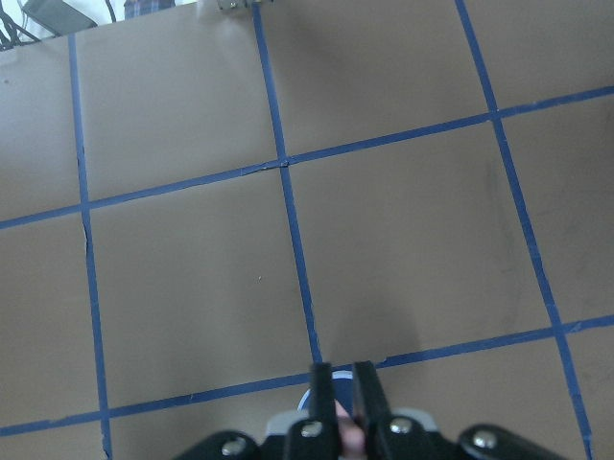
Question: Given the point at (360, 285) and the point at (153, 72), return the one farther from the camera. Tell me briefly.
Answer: I'd go with the point at (153, 72).

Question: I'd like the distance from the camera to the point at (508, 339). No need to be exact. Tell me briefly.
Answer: It's roughly 18 inches from the lens.

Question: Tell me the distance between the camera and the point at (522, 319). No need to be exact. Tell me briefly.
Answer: I'd say 18 inches.

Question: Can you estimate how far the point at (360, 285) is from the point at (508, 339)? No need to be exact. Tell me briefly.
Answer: Around 6 inches, point to point.

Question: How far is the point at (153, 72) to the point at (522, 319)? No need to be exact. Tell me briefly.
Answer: roughly 20 inches

